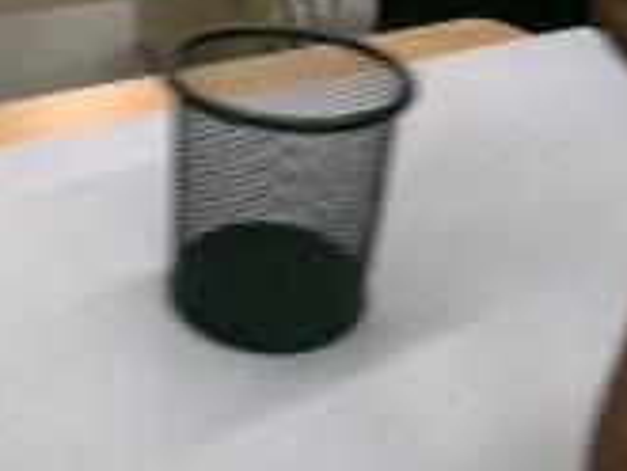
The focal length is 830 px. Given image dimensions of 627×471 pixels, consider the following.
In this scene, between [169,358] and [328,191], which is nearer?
[328,191]

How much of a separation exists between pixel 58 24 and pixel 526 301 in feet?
7.083

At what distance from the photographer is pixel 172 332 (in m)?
0.314

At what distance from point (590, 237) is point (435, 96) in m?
0.163

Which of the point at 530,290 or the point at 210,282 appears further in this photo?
the point at 530,290

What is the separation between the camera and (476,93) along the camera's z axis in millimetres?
542

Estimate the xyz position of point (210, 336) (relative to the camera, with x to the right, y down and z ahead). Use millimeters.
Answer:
(-39, 38, 312)

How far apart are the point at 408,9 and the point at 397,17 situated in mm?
57

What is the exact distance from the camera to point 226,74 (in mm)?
309

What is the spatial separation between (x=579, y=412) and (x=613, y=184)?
18.6cm

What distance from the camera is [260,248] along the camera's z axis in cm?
28.6

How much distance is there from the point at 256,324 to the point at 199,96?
90mm

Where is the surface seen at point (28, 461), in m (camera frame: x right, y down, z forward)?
(-0.090, 0.071, 0.254)

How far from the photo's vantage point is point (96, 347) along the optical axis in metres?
0.302

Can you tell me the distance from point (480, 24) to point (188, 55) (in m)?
0.486

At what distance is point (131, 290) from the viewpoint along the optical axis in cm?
33.2

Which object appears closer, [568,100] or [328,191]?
[328,191]

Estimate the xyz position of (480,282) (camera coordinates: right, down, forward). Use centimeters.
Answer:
(7.1, 2.0, 36.2)

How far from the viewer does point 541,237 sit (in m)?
0.399

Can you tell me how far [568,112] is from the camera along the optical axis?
0.526 meters

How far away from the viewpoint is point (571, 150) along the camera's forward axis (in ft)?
1.581

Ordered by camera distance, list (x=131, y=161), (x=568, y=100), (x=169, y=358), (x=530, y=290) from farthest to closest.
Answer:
(x=568, y=100) → (x=131, y=161) → (x=530, y=290) → (x=169, y=358)

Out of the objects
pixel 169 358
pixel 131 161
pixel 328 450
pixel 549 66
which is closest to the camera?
pixel 328 450
